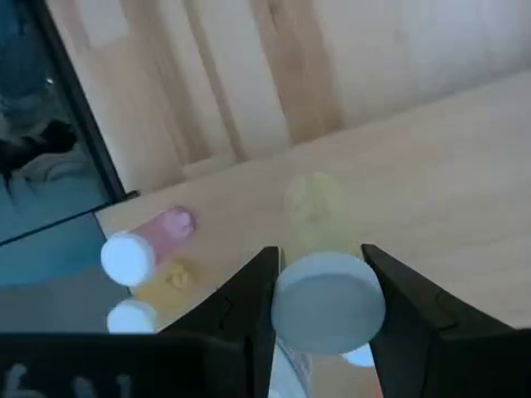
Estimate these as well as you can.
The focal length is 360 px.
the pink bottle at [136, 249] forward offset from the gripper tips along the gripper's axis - 0.056 m.
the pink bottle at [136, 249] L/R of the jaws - Left.
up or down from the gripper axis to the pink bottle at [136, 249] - Down.
